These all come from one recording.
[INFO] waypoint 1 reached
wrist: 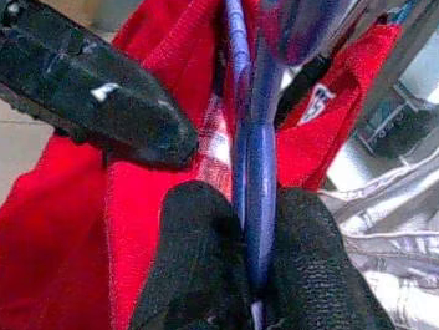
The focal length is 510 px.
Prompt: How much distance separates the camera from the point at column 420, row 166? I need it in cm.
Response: 60.2

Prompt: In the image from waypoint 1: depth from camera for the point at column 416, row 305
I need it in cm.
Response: 44.6

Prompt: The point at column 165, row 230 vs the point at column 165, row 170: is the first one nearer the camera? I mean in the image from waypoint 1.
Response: yes

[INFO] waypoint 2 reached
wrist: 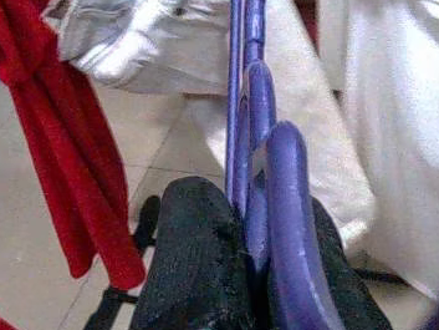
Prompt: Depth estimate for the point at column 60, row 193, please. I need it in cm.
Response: 65.1

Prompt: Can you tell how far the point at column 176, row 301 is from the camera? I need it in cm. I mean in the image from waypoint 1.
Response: 6.2

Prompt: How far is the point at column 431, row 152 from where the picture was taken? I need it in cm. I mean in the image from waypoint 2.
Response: 58.7

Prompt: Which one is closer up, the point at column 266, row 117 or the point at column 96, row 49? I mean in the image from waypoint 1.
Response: point at column 266, row 117

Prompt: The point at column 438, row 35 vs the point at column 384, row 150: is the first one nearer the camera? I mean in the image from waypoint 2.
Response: yes

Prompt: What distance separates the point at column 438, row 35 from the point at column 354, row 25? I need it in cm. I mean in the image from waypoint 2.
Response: 9.7

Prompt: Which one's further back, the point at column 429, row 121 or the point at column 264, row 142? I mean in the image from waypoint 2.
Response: point at column 429, row 121

